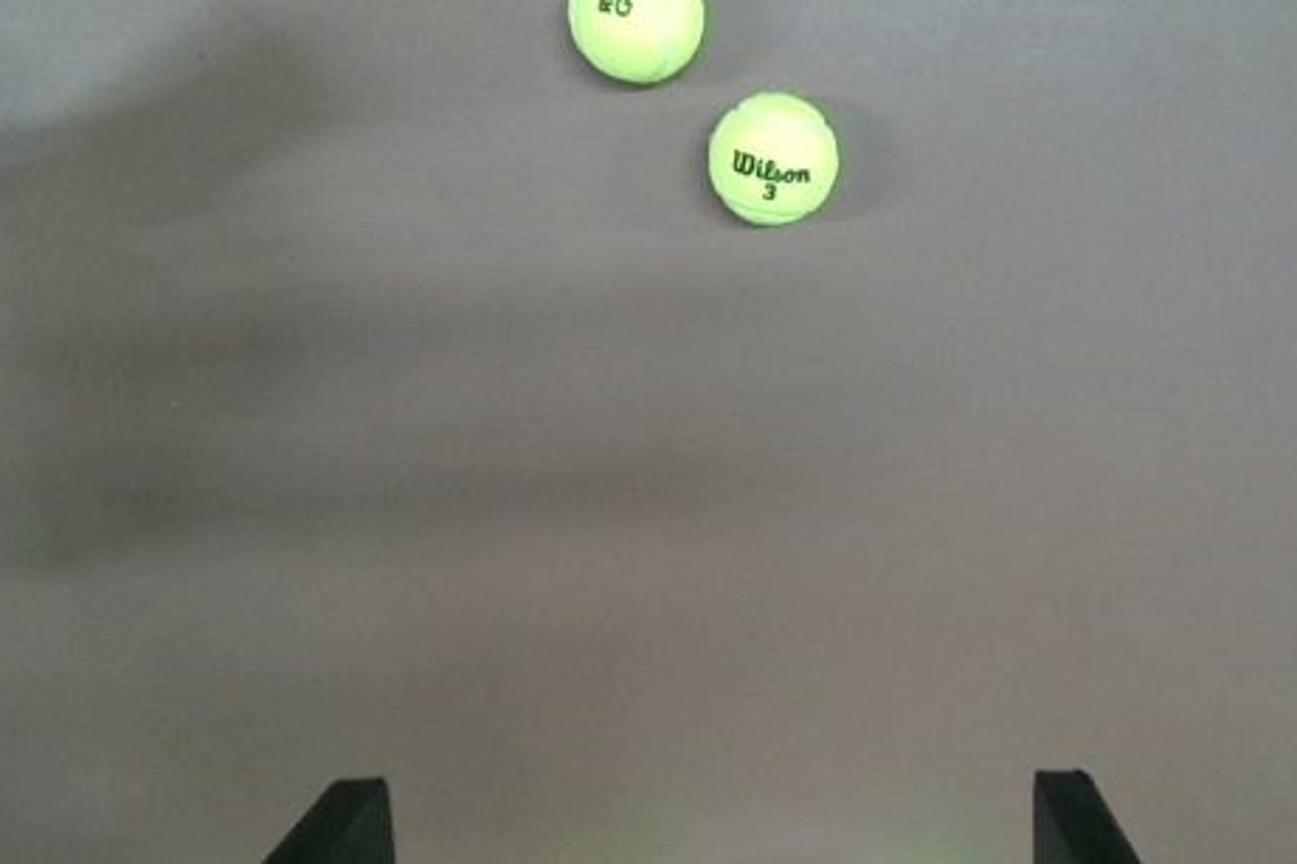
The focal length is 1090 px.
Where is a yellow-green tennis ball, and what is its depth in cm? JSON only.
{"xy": [631, 4], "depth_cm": 52.3}
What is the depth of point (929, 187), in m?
0.612
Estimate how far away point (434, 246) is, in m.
0.619
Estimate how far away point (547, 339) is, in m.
0.633
